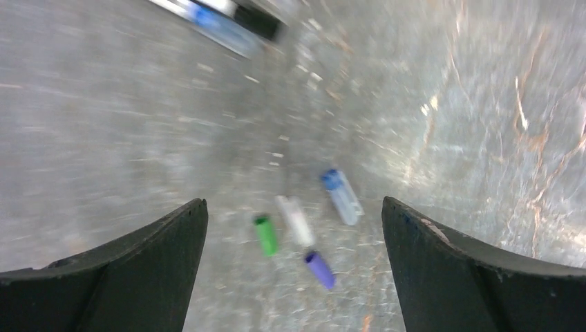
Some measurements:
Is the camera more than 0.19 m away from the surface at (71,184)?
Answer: Yep
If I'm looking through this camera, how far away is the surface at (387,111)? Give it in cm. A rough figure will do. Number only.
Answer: 20
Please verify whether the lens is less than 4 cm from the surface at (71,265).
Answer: Nope
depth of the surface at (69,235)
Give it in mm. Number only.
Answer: 264
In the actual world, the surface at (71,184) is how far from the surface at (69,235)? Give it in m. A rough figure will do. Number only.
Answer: 0.05
